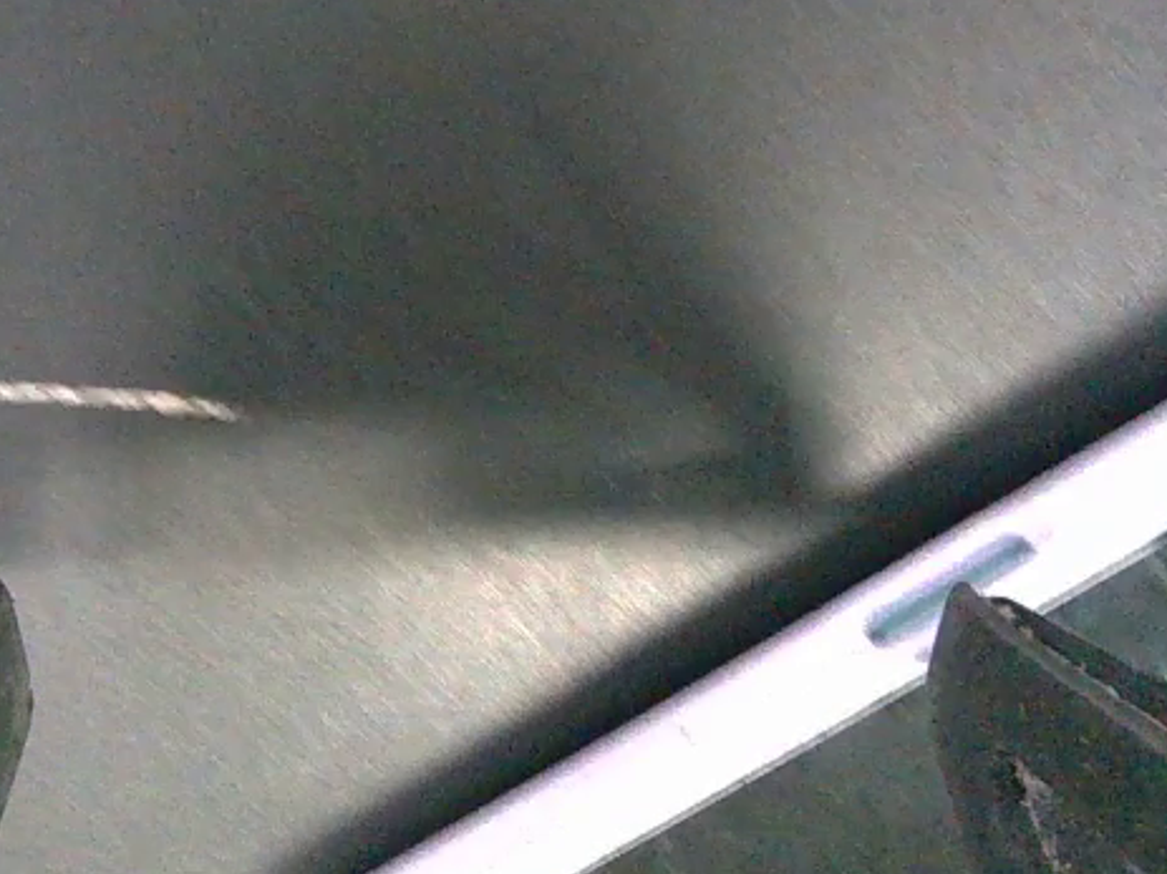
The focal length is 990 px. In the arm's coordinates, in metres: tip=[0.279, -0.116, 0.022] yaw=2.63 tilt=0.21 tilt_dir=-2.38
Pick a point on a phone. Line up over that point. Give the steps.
Phone: at (1165, 588)
Spot straight below the gripper: (471, 566)
Error right in the picture ~ 0.080 m
Error up in the picture ~ -0.004 m
Picture right, in the arm's axes = (cos(yaw), sin(yaw)) = (cos(2.63), sin(2.63)) = (-0.872, 0.490)
Picture up, in the arm's axes = (-sin(yaw), cos(yaw)) = (-0.490, -0.872)
Move = error right * picture right + error up * picture up = 0.080 * (-0.872, 0.490) + (-0.004) * (-0.490, -0.872) = (-0.068, 0.043) m
New position = tip + move = (0.279, -0.116) + (-0.068, 0.043) = (0.211, -0.073) m
Length of the move = sqrt((-0.068)**2 + 0.043**2) = 0.080 m
Lined up before moving (within 0.02 m)? 0.080 >= 0.02, so no
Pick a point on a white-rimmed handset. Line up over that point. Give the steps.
White-rimmed handset: at (1092, 515)
Spot straight below the gripper: (471, 566)
Error right in the picture ~ 0.062 m
Error up in the picture ~ 0.011 m
Picture right, in the arm's axes = (cos(yaw), sin(yaw)) = (cos(2.63), sin(2.63)) = (-0.872, 0.490)
Picture up, in the arm's axes = (-sin(yaw), cos(yaw)) = (-0.490, -0.872)
Move = error right * picture right + error up * picture up = 0.062 * (-0.872, 0.490) + 0.011 * (-0.490, -0.872) = (-0.059, 0.021) m
New position = tip + move = (0.279, -0.116) + (-0.059, 0.021) = (0.220, -0.095) m
Length of the move = sqrt((-0.059)**2 + 0.021**2) = 0.063 m
Lined up before moving (within 0.02 m)? 0.063 >= 0.02, so no
